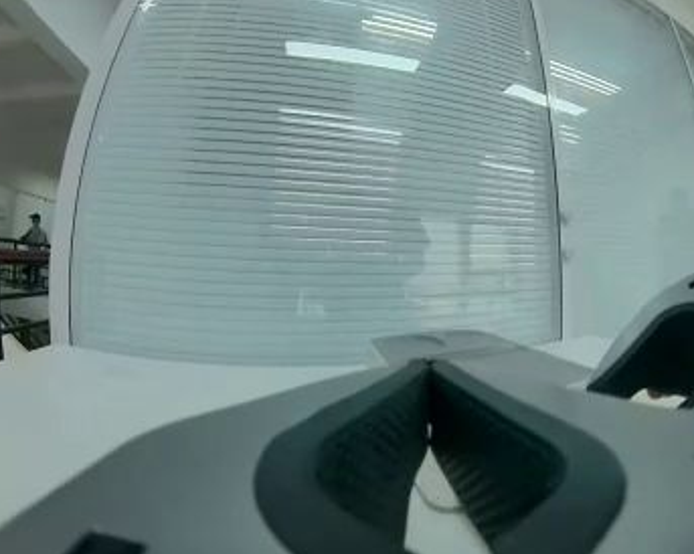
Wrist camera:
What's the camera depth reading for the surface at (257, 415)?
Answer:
8.7 centimeters.
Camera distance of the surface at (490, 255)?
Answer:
61.5 centimeters.
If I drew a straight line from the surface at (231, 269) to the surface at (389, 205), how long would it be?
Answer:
32.1 centimeters.
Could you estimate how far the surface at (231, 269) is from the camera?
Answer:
57.1 centimeters.
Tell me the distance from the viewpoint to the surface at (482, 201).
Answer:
60.4 centimeters.
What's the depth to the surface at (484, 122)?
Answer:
58.9 centimeters.
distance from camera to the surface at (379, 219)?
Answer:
58.9 centimeters.
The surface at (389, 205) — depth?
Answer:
58.8 centimeters.
